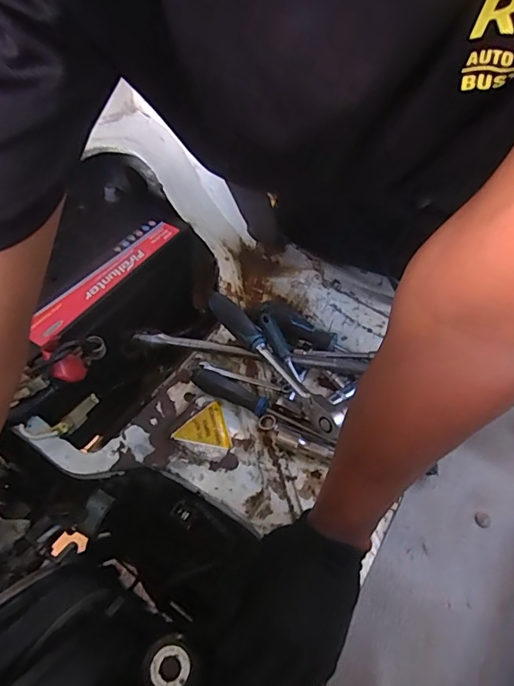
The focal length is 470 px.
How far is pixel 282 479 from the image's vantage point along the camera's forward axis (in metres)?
0.50

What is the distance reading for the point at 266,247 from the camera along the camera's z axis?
2.227 feet

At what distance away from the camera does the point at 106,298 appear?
0.58 meters

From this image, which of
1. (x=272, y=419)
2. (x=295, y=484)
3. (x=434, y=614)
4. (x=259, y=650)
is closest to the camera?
(x=259, y=650)

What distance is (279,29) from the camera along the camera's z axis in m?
0.22

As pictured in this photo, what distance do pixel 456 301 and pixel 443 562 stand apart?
32.9 cm

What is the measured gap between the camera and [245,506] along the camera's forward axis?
18.91 inches

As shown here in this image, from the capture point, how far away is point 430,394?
286 millimetres

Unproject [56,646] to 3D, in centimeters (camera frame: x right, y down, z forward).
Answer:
(-18.0, 27.3, 42.6)

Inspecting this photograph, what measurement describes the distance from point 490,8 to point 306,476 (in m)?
0.43

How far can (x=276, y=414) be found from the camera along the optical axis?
1.830 ft

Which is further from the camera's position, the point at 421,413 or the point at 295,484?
the point at 295,484

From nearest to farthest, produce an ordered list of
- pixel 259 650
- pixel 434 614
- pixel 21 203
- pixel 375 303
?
pixel 21 203, pixel 259 650, pixel 434 614, pixel 375 303

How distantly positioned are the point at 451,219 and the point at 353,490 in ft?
0.71

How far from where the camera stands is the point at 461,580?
453mm

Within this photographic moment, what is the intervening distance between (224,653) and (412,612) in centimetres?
17.3

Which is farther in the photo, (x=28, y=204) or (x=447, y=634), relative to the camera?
(x=447, y=634)

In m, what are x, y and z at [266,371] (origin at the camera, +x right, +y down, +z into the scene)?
(0.012, 0.036, 0.605)

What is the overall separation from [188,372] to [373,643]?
0.34 metres

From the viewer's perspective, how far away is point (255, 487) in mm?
494

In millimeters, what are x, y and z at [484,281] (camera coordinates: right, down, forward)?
(111, -30, 231)

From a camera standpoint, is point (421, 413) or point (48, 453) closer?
point (421, 413)

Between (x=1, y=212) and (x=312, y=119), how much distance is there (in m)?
0.16
